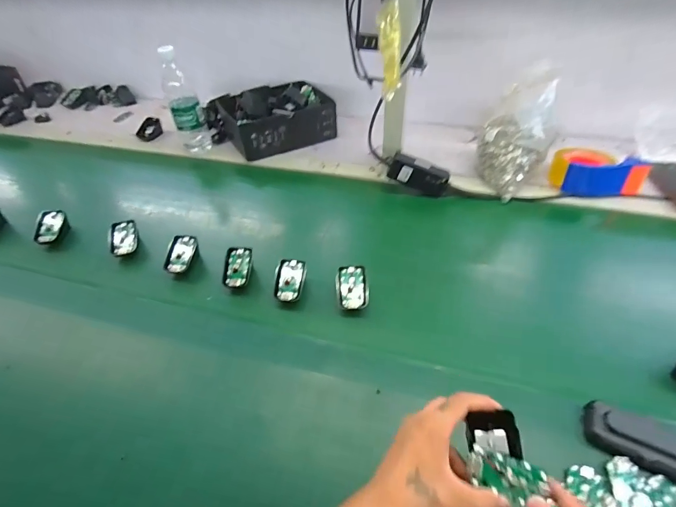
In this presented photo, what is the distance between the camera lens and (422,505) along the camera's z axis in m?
0.284

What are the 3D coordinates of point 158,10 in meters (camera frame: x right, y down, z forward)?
(-0.685, -0.927, 1.434)

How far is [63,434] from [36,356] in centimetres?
12.2

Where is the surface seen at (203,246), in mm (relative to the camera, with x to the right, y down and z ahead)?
(-235, -13, 658)

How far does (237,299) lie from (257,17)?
1540 millimetres

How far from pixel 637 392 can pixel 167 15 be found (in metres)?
1.814

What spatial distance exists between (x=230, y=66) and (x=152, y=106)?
589 mm

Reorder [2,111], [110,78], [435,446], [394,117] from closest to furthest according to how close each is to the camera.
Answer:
[435,446] < [394,117] < [2,111] < [110,78]

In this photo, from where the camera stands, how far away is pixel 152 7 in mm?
1420

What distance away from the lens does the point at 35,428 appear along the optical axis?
53.0cm

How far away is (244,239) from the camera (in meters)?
0.676

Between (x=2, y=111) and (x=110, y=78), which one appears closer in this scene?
(x=2, y=111)

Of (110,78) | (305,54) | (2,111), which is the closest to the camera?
(2,111)

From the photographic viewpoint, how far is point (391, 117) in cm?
70.2

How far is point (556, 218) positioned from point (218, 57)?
154.2cm

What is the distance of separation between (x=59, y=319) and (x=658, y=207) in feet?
3.502

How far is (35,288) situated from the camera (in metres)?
1.138

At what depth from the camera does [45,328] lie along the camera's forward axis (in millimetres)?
567

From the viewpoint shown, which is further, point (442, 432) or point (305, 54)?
point (305, 54)

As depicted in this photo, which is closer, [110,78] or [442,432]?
[442,432]

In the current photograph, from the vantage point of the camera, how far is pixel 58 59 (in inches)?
49.96

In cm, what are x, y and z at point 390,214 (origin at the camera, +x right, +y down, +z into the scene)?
(15.3, -11.4, 108.6)

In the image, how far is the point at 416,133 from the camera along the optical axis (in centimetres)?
88.6
